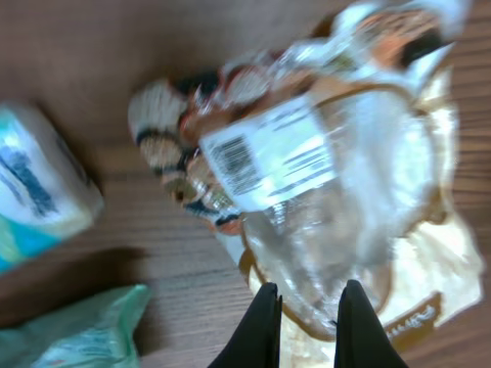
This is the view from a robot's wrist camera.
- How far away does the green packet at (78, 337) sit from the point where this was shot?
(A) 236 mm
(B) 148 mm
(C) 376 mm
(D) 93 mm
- (B) 148 mm
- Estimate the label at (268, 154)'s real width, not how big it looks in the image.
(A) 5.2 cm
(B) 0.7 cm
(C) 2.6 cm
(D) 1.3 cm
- (A) 5.2 cm
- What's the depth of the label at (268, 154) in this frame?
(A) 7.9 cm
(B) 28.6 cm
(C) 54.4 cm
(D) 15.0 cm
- (D) 15.0 cm
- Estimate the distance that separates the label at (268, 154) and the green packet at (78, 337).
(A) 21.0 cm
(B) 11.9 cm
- (B) 11.9 cm
